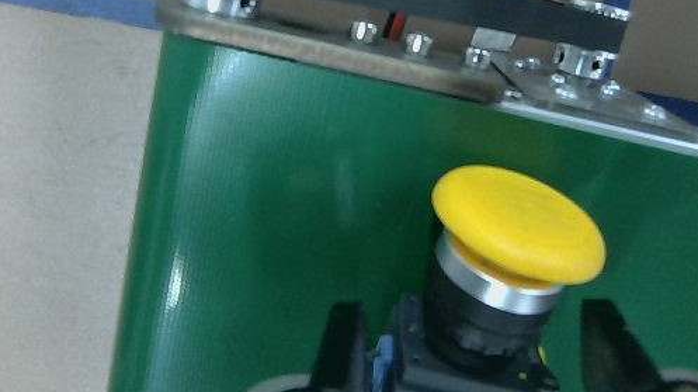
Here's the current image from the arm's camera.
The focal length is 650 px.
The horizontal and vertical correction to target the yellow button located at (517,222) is 8 mm to the right and 34 mm up.
